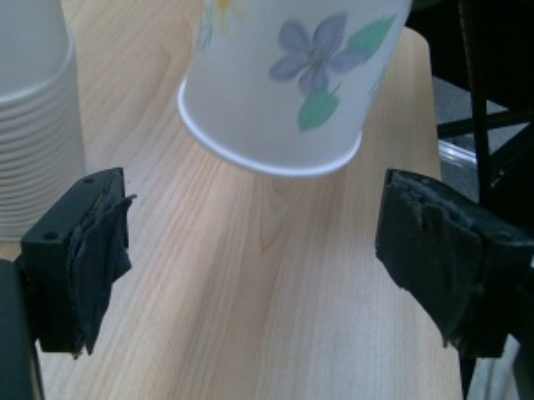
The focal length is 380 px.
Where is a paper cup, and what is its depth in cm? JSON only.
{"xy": [296, 41], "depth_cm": 10.0}
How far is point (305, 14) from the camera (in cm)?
9.6
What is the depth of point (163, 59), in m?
0.321
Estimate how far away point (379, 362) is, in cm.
21.1
